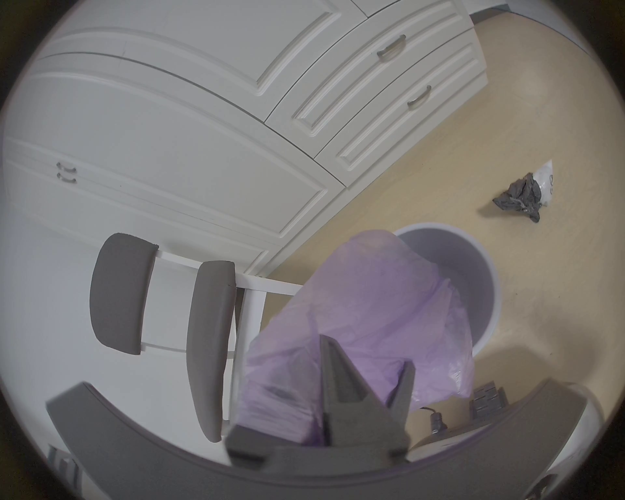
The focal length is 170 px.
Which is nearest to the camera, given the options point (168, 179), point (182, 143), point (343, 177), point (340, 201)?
point (182, 143)

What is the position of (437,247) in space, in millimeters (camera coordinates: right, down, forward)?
(224, -6, 263)

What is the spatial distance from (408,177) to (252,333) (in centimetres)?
65.0

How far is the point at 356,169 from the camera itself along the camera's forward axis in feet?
1.821

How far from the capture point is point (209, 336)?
23.7cm

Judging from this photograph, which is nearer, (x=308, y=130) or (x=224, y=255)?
(x=308, y=130)

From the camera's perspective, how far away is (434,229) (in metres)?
0.227

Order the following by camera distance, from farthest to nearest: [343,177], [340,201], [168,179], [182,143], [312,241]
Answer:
[312,241] > [340,201] > [343,177] > [168,179] > [182,143]

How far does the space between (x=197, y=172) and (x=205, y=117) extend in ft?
0.535

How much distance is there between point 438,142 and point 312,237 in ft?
2.143

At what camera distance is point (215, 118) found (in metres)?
0.318

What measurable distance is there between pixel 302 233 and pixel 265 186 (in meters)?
0.302

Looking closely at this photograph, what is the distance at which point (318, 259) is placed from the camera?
73.8 cm

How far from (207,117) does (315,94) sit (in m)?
0.278

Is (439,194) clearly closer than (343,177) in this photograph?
Yes

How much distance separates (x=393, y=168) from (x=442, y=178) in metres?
0.198

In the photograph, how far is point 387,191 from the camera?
0.572 meters

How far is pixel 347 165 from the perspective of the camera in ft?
1.757

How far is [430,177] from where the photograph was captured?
0.459 metres

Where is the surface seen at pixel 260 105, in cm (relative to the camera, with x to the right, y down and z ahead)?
(-12.9, -36.1, 32.9)

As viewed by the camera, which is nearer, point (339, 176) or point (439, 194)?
point (439, 194)

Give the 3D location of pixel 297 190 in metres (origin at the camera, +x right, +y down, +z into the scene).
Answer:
(-0.052, -0.212, 0.573)

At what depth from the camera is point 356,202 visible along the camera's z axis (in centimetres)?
66.3
